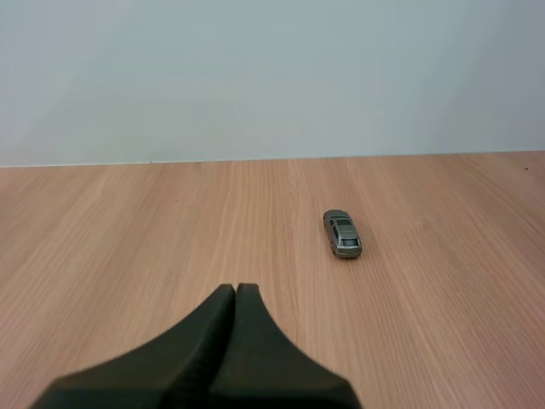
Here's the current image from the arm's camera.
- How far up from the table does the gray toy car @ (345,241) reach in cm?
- I'd say 2.1 cm.
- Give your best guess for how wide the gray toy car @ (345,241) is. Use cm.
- Roughly 2.7 cm.
